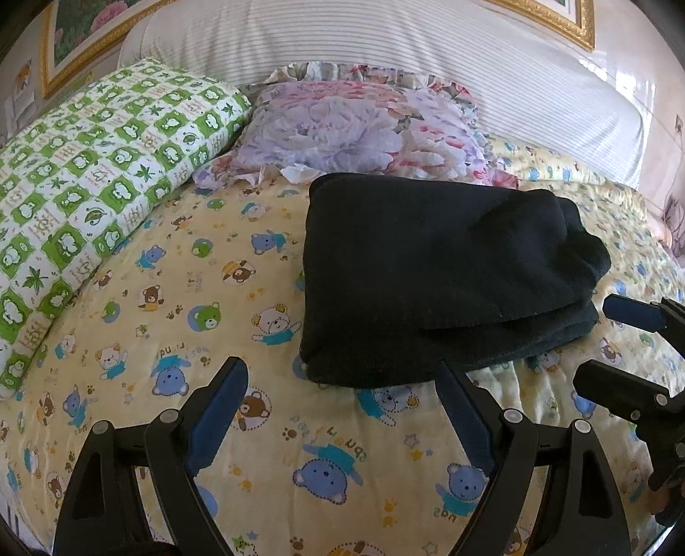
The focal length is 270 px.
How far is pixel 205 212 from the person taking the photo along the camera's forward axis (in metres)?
0.281

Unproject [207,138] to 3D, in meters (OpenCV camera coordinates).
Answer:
(-0.202, -0.212, 0.335)

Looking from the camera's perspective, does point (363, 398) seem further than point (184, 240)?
No

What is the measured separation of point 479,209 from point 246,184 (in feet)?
0.875

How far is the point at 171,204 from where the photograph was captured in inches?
11.91

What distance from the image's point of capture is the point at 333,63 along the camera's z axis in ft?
1.237

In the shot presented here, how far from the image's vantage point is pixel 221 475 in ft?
0.346

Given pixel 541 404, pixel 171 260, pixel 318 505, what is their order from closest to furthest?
pixel 318 505 < pixel 541 404 < pixel 171 260

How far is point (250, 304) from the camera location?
195 millimetres

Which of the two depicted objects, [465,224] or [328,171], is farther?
[328,171]

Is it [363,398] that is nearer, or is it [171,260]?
[363,398]

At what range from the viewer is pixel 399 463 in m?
0.118

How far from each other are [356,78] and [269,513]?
0.570 m

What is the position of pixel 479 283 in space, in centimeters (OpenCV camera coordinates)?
(7.8, 0.3, 14.2)

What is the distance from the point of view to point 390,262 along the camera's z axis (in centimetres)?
14.6

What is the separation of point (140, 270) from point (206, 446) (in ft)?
0.735

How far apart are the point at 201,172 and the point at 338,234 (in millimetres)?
291

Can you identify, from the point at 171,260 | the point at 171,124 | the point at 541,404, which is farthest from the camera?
the point at 171,124

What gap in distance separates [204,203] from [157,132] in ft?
0.470

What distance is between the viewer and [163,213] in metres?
0.290

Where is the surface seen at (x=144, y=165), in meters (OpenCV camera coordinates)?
(-0.249, -0.145, 0.255)

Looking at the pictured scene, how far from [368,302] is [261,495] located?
0.381 ft

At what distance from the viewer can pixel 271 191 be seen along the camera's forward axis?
0.990 ft
